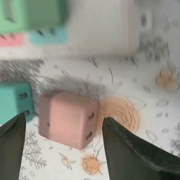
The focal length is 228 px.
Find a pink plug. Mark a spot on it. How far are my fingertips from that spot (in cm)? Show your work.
Where the fingertips would meet: at (63, 121), depth ≈ 14.9 cm
Pink plug: at (68, 117), depth ≈ 18.2 cm
Forward = object depth − fingertip depth = 18.2 − 14.9 = 3.3 cm
Right of the fingertips ≈ 0.3 cm
Down from the fingertips ≈ 0.2 cm
Total distance = √(forward² + right² + down²) = √(3.3² + 0.3² + 0.2²) = 3.3 cm
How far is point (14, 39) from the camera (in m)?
0.189
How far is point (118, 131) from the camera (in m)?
0.112
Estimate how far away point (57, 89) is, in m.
0.214
